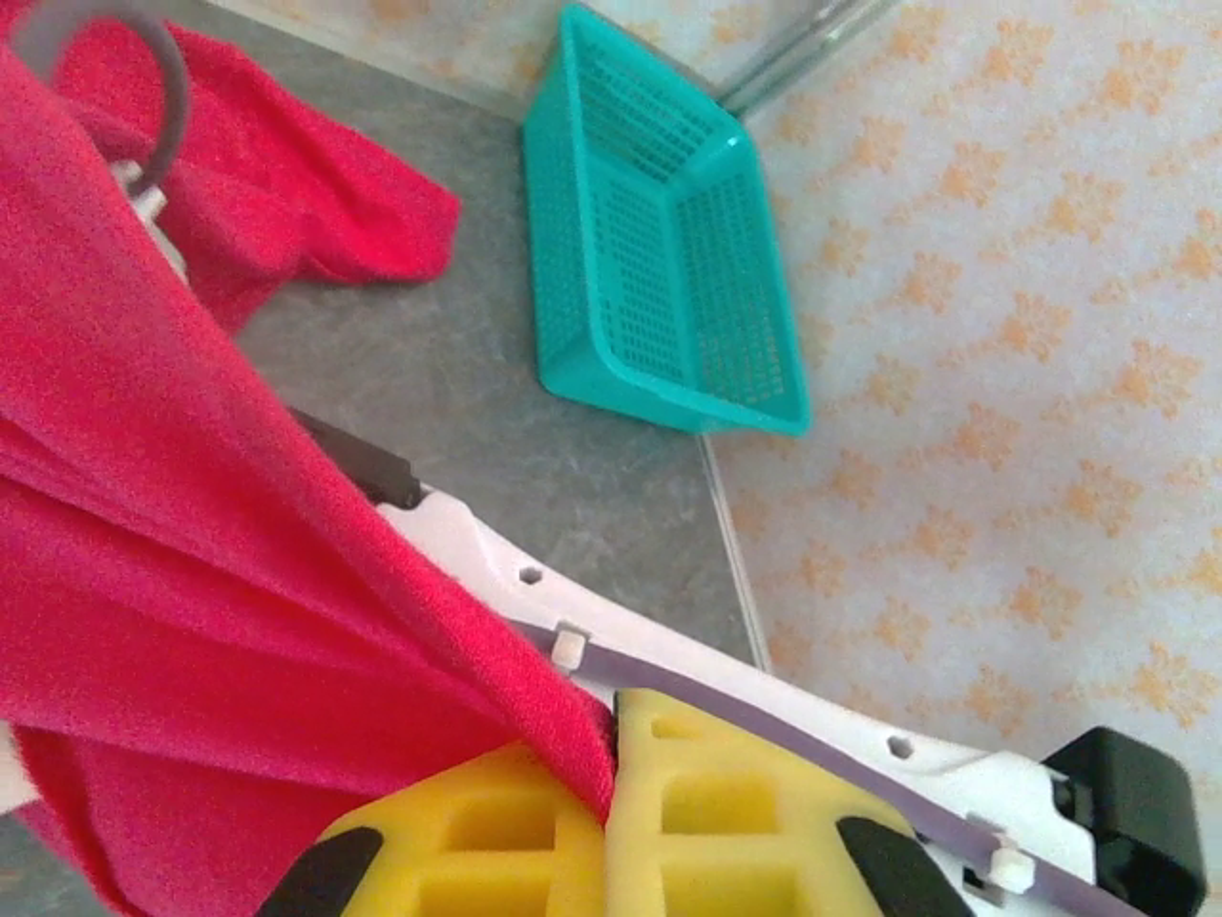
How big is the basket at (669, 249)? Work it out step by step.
Actual span ≈ 34.0 cm
Edges: (646, 48), (677, 429)
Span in the image = sqrt((677 - 646)^2 + (429 - 48)^2) = 382 px
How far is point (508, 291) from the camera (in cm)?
61.1
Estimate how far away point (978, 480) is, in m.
0.63
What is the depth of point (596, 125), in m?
0.71
